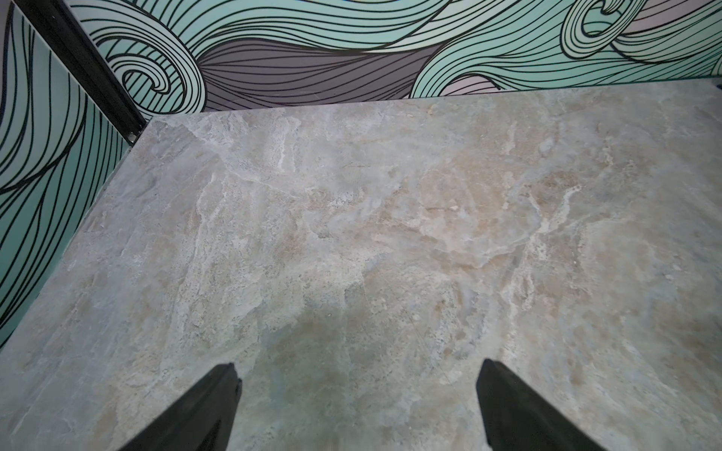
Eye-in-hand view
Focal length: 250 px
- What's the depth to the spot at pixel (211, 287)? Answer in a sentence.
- It's 22.3 centimeters away.
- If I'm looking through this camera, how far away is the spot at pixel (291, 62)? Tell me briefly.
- About 37.7 centimeters.
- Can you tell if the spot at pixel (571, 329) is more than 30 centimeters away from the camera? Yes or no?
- no
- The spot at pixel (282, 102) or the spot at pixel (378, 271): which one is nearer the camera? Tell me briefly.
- Closer: the spot at pixel (378, 271)
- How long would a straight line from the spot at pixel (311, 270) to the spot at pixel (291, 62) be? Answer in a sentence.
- It comes to 31.1 centimeters.
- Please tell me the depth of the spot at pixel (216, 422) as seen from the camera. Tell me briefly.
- 8.1 centimeters.
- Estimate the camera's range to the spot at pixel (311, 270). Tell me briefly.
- Looks like 23.0 centimeters.
